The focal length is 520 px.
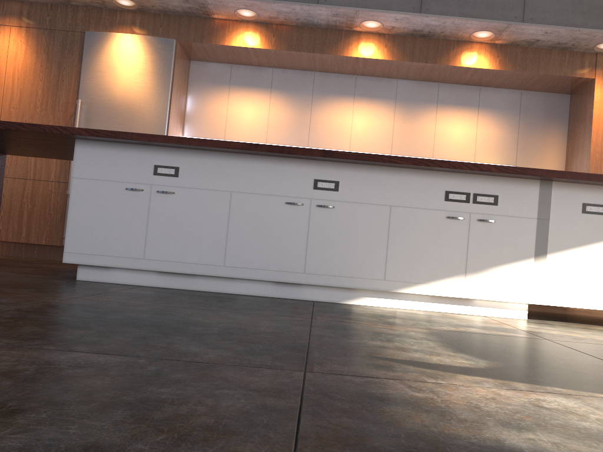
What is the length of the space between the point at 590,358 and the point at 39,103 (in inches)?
223

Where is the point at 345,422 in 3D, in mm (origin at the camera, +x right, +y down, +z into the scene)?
(40, 334, 941)

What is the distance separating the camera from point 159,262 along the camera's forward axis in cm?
335

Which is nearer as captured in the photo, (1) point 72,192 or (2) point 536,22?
(1) point 72,192

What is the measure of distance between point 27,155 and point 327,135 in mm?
3092

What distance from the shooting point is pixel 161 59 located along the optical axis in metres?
5.47

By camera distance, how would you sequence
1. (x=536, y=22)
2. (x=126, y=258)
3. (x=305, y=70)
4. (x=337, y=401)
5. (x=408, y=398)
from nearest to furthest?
(x=337, y=401) → (x=408, y=398) → (x=126, y=258) → (x=536, y=22) → (x=305, y=70)

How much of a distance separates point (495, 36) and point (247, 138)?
2.90 m

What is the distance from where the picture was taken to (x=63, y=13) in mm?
5532

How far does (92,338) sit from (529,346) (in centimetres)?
165

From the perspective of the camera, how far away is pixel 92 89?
17.9 feet

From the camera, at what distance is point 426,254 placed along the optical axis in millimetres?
3359

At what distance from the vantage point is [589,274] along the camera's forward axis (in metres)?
3.36

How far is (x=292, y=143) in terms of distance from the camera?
238 inches

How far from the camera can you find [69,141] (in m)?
3.49

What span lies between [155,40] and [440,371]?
16.8 ft

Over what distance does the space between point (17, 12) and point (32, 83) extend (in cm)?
79

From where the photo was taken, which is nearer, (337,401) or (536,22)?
(337,401)

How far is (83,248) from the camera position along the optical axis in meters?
3.34

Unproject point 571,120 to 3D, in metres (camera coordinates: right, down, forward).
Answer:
(2.86, -1.35, 6.01)

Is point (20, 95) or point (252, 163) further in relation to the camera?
point (20, 95)

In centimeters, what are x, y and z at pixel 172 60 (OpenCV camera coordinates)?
(-159, -187, 549)

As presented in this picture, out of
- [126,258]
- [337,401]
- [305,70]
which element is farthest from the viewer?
[305,70]
